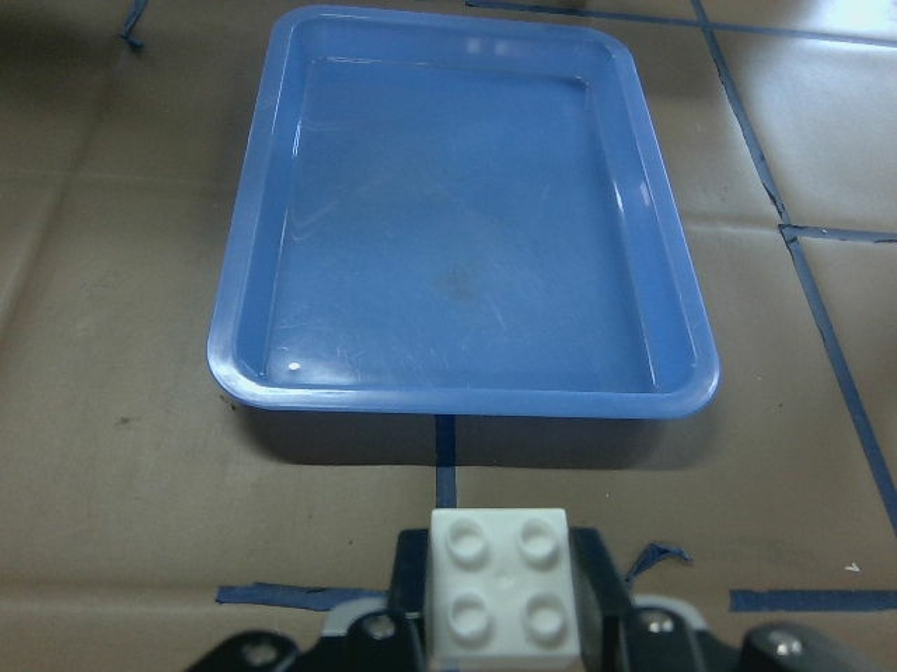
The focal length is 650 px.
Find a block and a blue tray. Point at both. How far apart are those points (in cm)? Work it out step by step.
Block: pixel (499, 574), depth ≈ 13.9 cm
Blue tray: pixel (456, 241), depth ≈ 41.2 cm
Difference across the image ≈ 11.0 cm
Depth difference = 41.2 - 13.9 = 27.3 cm
Distance = √(difference across the image² + depth difference²) = √(11.0² + 27.3²) = 29.4 cm
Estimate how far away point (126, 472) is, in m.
0.31
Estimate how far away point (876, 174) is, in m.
0.49
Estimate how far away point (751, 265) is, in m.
0.43
